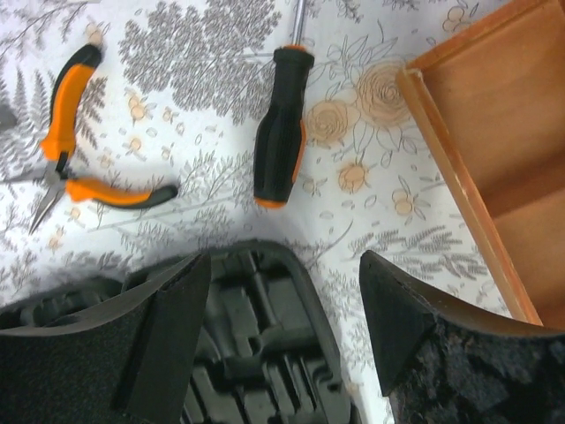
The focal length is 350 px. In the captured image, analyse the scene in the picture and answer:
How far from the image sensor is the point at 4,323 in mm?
304

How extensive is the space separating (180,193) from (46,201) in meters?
0.120

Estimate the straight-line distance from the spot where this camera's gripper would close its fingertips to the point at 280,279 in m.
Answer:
0.083

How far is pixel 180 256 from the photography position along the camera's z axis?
26.0 centimetres

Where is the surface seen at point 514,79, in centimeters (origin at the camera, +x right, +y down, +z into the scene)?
(12.7, -7.6, 19.0)

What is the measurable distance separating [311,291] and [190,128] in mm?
142

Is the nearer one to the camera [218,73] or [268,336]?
[218,73]

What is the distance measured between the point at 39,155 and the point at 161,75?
0.446 ft

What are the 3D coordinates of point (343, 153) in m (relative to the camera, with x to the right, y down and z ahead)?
(0.038, -0.041, 0.225)

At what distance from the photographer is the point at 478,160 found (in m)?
0.203

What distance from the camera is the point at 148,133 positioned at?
25.7 centimetres

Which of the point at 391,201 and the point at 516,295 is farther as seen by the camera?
the point at 391,201

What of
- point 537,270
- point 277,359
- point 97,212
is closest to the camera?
point 537,270

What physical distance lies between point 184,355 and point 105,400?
0.046m

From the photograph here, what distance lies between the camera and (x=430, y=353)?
7.6 cm

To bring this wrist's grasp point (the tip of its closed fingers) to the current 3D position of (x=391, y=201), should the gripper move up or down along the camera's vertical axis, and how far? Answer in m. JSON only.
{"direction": "up", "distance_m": 0.028}

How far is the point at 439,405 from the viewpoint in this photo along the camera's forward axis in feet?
0.240

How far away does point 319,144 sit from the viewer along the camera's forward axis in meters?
0.228

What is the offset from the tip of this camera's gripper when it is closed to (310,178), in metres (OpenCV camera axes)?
(0.017, -0.044, 0.086)

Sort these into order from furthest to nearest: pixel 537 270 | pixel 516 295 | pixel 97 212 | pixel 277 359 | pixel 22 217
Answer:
pixel 22 217, pixel 97 212, pixel 277 359, pixel 537 270, pixel 516 295

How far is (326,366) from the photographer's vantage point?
0.233m

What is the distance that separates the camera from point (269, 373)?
0.822 ft

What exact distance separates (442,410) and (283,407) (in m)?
0.210

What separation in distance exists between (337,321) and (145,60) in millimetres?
234

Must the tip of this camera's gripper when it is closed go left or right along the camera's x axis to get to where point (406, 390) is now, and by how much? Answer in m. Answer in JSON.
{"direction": "right", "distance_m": 0.033}

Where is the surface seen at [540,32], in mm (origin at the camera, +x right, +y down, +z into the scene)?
(136, -98, 182)

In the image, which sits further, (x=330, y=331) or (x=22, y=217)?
(x=22, y=217)
